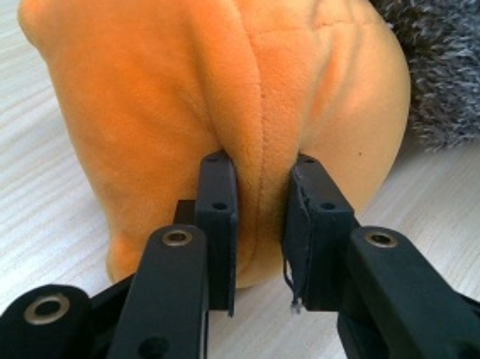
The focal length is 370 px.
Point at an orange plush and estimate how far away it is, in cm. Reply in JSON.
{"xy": [234, 56], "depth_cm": 8.7}
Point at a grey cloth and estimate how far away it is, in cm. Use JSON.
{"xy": [475, 24], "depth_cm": 14.2}
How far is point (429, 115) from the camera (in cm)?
15.9
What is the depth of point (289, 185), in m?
0.09
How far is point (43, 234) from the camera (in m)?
0.16
